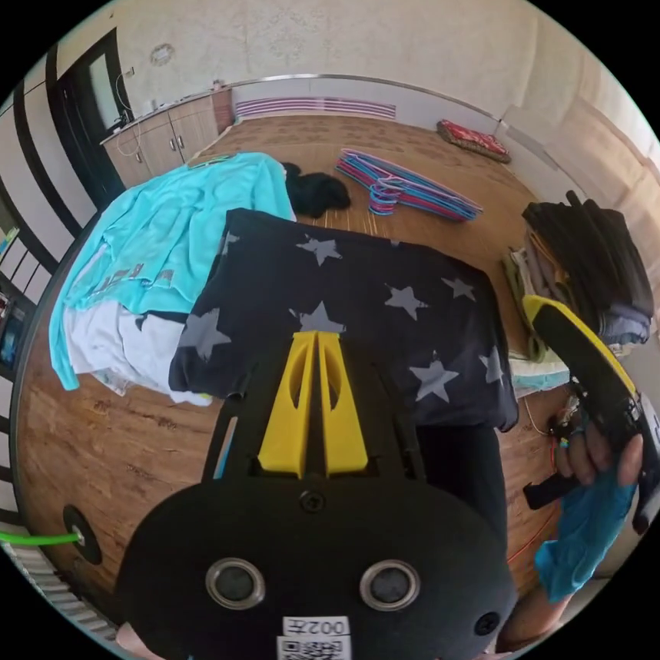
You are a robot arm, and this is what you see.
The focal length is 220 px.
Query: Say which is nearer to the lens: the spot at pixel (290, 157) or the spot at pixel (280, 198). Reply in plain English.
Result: The nearer one is the spot at pixel (280, 198).
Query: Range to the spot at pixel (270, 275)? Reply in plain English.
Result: Looks like 32.2 cm.
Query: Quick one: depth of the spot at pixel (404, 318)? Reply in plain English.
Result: I'd say 32.7 cm.
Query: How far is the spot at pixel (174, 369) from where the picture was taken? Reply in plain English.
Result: Depth: 23.2 cm.
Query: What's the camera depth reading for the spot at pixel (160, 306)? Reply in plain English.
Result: Approximately 27.7 cm.
